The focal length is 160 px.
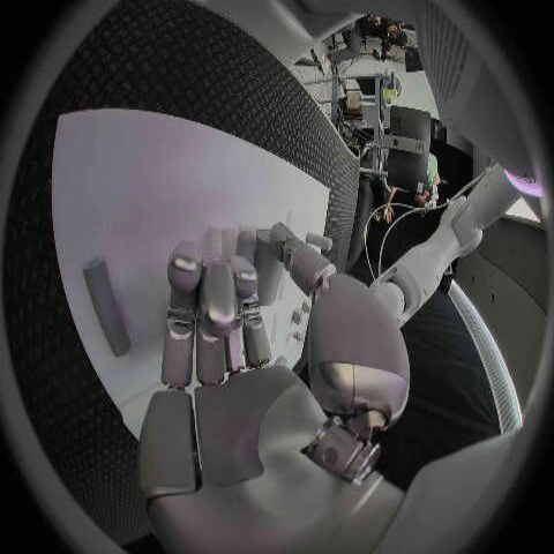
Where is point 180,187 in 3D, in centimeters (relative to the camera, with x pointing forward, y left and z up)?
(9.3, 6.6, 5.1)

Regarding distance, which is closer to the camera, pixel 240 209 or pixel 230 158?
pixel 230 158

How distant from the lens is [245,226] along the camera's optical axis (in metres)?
0.15

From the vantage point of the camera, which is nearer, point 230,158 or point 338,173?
point 230,158

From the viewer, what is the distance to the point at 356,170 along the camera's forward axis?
494 millimetres

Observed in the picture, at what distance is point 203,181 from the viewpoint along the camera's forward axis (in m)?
0.11

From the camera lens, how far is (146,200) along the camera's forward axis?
7.6 centimetres

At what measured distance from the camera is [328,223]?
0.35 m

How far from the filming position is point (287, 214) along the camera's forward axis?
20.4 cm

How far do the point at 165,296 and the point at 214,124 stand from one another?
4.55 inches

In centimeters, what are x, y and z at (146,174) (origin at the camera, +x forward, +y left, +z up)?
(7.2, 8.1, 5.2)

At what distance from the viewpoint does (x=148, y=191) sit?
0.08 metres

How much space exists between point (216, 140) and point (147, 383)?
0.18 meters

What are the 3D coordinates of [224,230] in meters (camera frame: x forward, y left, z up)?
(0.133, 0.043, 0.033)

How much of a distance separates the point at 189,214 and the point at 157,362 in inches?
4.12

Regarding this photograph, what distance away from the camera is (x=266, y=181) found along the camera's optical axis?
15.9 cm

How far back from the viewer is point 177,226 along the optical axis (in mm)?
99

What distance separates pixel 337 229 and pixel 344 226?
0.09 m

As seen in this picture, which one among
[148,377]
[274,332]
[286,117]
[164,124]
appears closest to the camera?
[164,124]

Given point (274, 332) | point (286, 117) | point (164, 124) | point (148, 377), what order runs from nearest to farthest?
point (164, 124), point (148, 377), point (286, 117), point (274, 332)

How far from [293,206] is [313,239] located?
0.05m

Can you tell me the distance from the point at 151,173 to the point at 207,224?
5.4 centimetres

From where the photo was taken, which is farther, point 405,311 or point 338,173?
point 338,173
